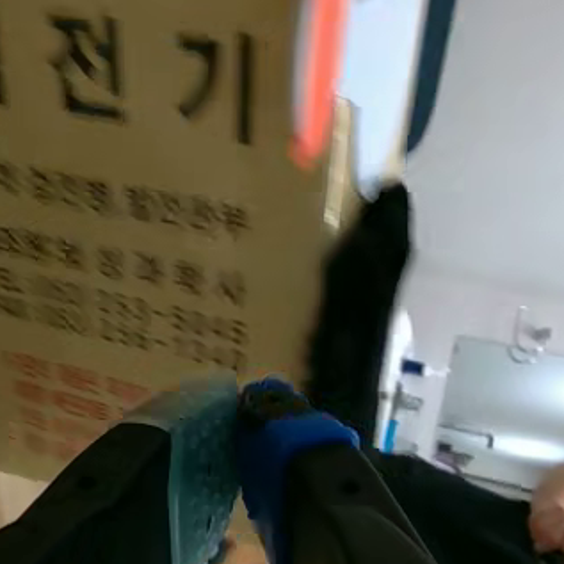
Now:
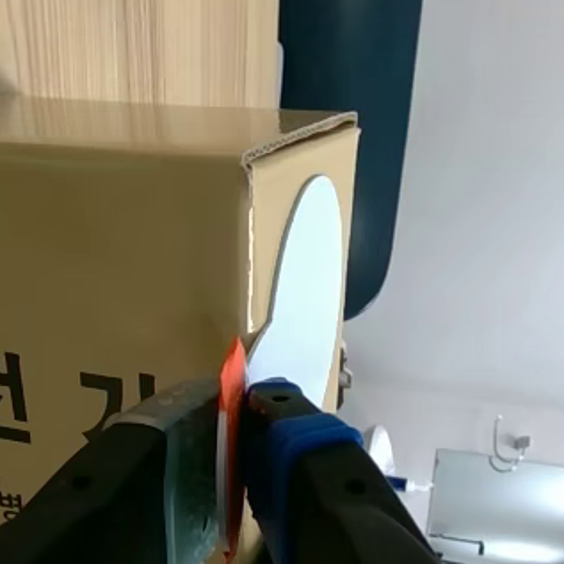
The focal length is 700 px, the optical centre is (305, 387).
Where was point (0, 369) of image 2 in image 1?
[98, 35]
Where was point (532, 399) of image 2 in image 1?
[558, 291]
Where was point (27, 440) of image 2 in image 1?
[120, 118]
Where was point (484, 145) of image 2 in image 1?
[538, 6]
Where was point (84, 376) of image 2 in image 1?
[182, 37]
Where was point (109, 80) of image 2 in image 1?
out of view
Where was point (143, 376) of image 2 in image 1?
[241, 36]
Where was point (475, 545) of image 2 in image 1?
[485, 438]
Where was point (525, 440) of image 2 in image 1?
[546, 331]
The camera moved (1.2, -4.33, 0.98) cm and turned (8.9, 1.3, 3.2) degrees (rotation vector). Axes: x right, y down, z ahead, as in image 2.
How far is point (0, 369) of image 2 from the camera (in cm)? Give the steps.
Same point in image 1: (98, 35)
Lens distortion: small
Corrected for the turn = (98, 35) rotated by (-8.9, -1.3, -3.2) degrees = (78, 172)
Shift in y = 172 - 369 = -197 px
Pixels from centre = 172 - 387 = -215 px
Depth = (focal length * move down - pixels from centre * move ahead) / shift = (700 * (-4.33) - (-215) * 0.98) / (-197) = (-3031 - (-210.7)) / (-197) = -2820.3 / (-197) = 14.3 cm
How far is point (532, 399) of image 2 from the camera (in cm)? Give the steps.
Same point in image 1: (558, 291)
Lens distortion: small
Corrected for the turn = (558, 291) rotated by (-8.9, -1.3, -3.2) degrees = (535, 387)
Shift in y = 387 - 399 = -12 px
Pixels from centre = 387 - 387 = 0 px
Depth = (focal length * move down - pixels from centre * move ahead) / shift = (700 * (-4.33) - 0 * 0.98) / (-12) = (-3031 - 0) / (-12) = -3031 / (-12) = 252.6 cm
